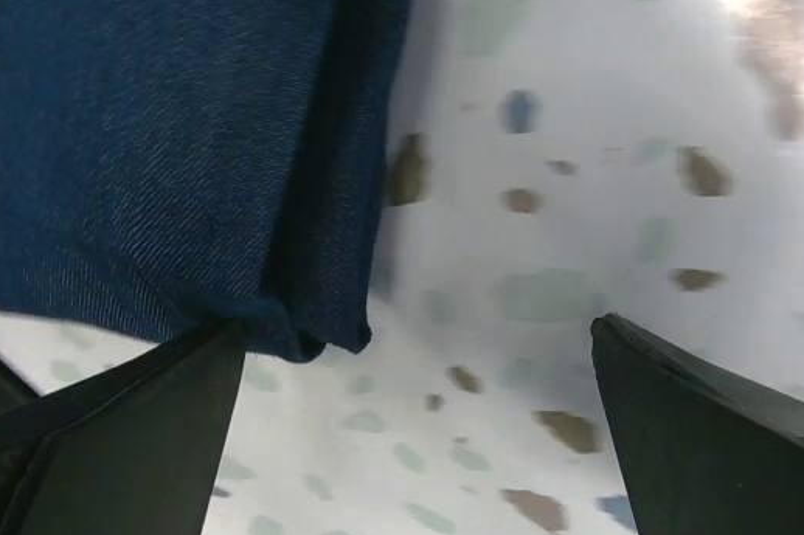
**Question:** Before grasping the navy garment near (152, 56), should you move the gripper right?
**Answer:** No.

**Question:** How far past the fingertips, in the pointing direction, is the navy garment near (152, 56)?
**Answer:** Approx. 2.7 centimeters.

